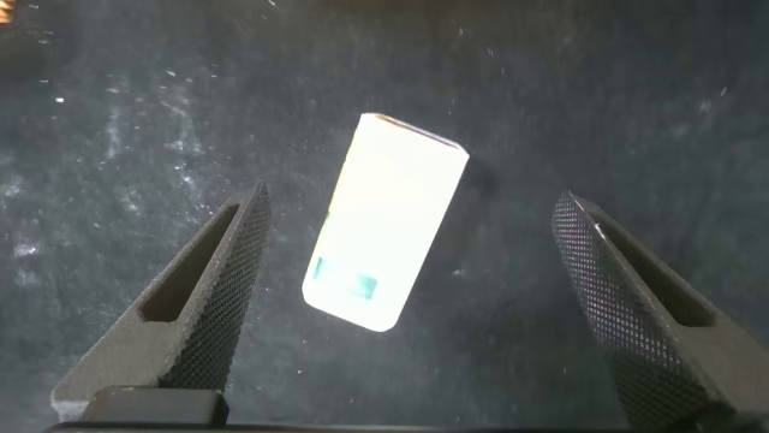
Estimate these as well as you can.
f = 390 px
Find the true width of the small white box. [inches] Leave out the unit.
1.6
How far does the camera sit from the small white box? [inches] Leave out the unit.
5.6
Tell me the actual length of the small white box. [inches] Leave out the unit.
3.1
